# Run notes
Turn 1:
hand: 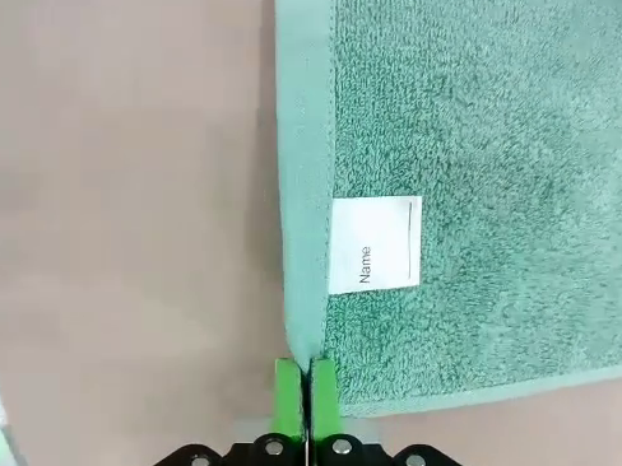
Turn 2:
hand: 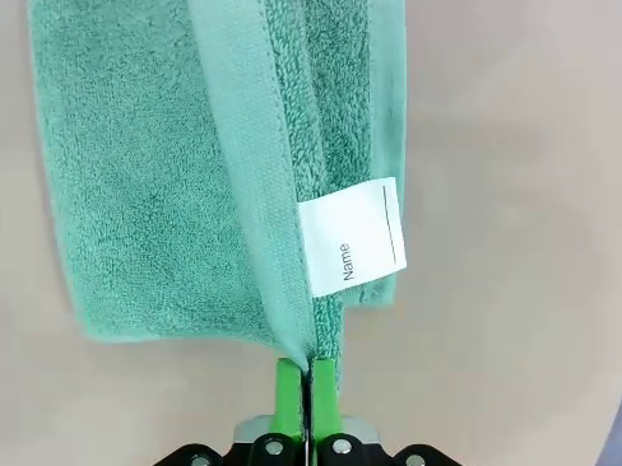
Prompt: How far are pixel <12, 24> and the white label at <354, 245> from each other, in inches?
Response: approx. 7.3 in

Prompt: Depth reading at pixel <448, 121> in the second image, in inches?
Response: approx. 8.5 in

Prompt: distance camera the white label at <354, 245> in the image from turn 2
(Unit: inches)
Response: approx. 5.7 in

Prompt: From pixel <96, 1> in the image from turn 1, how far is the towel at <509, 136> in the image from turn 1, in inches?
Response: approx. 5.7 in

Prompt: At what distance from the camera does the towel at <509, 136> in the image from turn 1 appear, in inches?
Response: approx. 5.8 in

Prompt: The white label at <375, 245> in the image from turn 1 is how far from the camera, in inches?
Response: approx. 6.0 in

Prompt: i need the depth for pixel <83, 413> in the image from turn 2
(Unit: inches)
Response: approx. 9.4 in

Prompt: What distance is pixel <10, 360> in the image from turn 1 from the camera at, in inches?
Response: approx. 6.3 in

